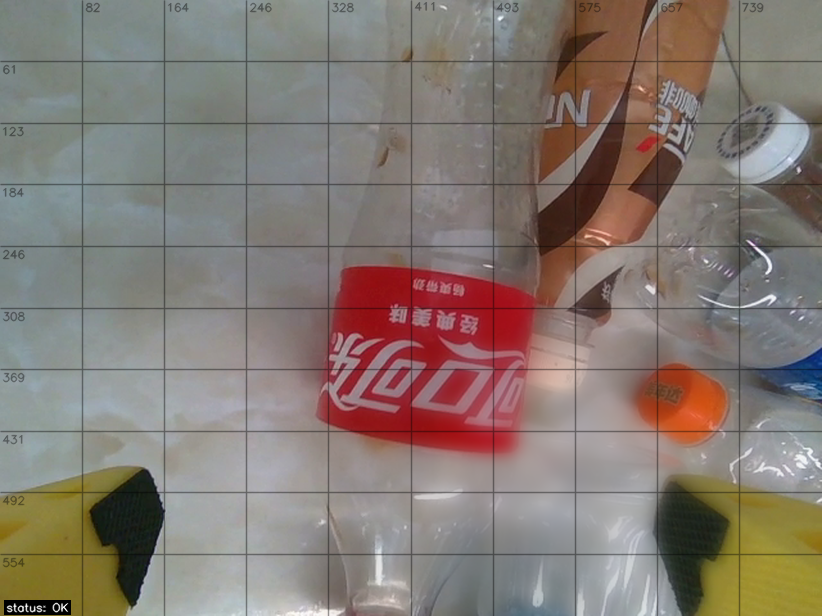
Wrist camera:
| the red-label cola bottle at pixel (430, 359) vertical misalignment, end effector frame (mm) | up: 4 |
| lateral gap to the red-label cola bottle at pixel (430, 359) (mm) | right: 6 |
